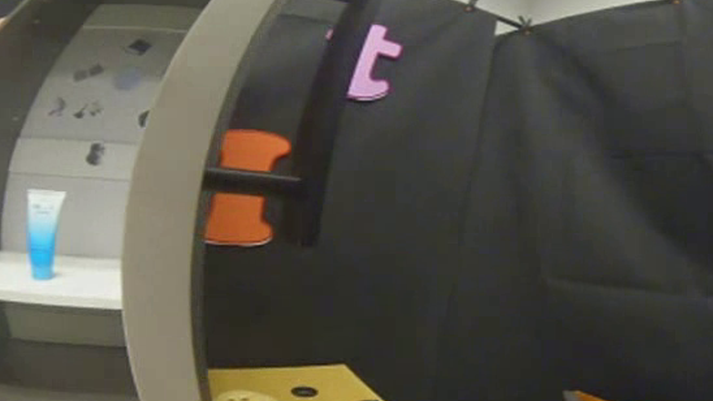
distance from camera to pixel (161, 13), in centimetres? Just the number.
70.7
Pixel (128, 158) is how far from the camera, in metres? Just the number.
0.705
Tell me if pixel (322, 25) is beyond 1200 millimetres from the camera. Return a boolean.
False
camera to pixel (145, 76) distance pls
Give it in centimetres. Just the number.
71.2
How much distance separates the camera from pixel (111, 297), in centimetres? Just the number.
47.7
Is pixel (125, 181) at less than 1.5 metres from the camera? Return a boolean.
True
